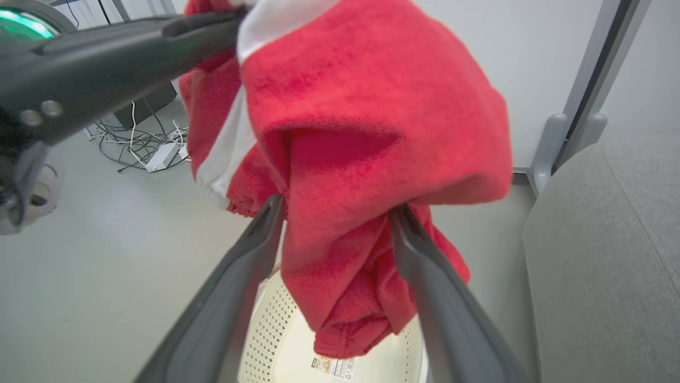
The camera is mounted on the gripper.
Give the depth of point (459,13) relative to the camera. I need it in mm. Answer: The depth is 513 mm.
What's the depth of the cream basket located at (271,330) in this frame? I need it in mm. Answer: Around 499 mm.
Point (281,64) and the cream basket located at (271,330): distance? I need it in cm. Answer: About 54.2 cm, straight-line.
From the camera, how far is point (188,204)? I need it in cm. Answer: 93.9 cm from the camera.
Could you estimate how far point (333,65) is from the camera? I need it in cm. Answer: It's 6.5 cm away.
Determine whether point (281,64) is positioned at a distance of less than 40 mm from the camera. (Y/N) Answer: N.
